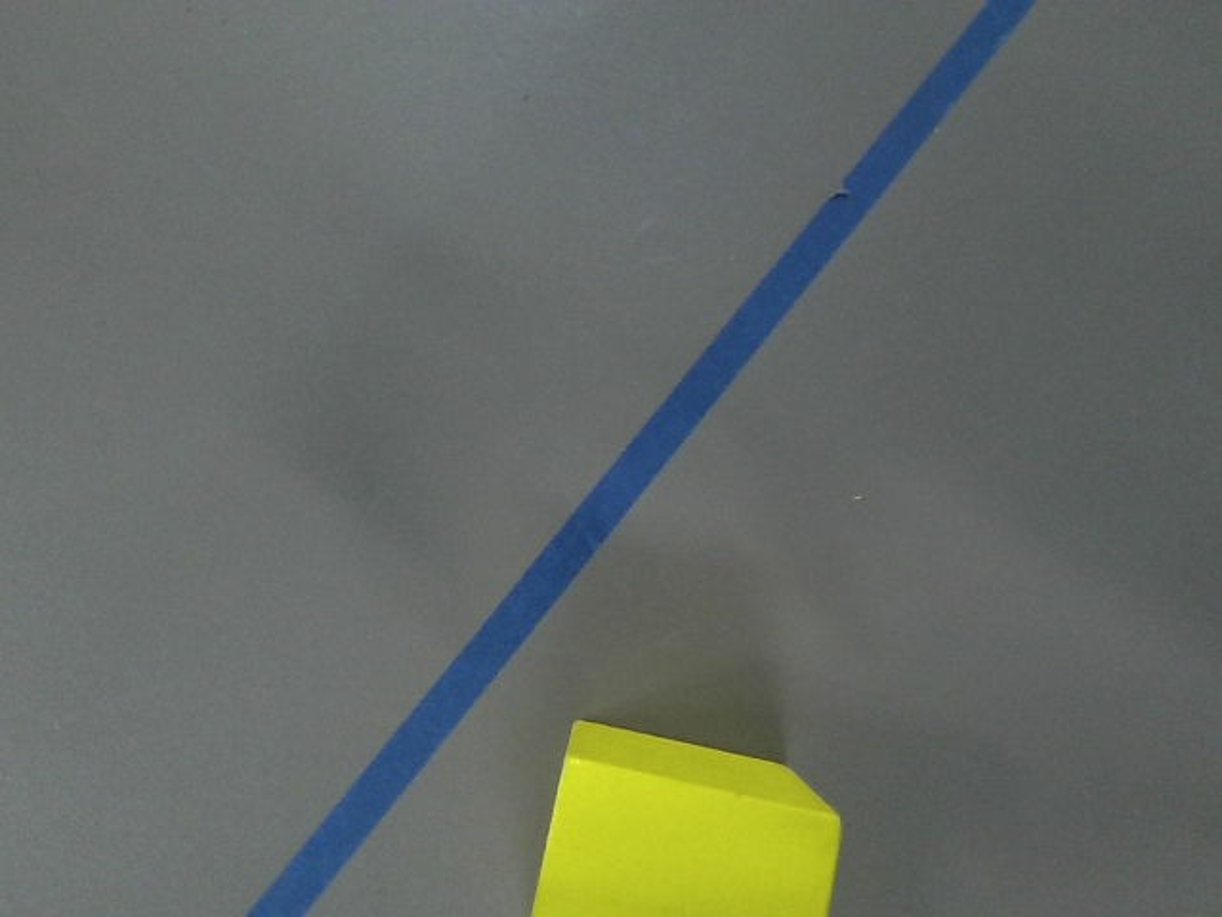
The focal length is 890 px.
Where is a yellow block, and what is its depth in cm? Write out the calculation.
Location: (669, 830)
Endpoints: (552, 817), (832, 875)
Span in the image = √((832 - 552)² + (875 - 817)²) = 286 px
Physical span ≈ 5.1 cm
Distance from the camera = focal length × physical span / span in the image = 890 × 5.1 / 286 = 15.9 cm
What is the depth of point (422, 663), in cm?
21.0
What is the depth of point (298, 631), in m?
0.211
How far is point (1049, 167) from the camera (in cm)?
23.1
